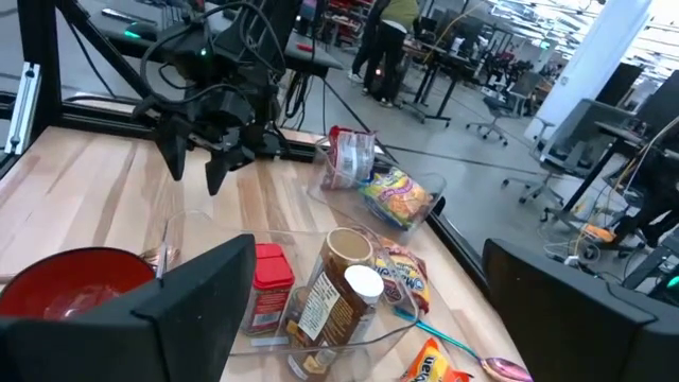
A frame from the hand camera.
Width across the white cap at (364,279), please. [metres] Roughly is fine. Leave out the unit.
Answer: 0.04
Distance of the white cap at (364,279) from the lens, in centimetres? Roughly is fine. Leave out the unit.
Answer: 37
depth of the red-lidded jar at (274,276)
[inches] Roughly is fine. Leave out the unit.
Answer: 15
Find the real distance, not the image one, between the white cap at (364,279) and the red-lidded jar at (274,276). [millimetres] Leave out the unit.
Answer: 97
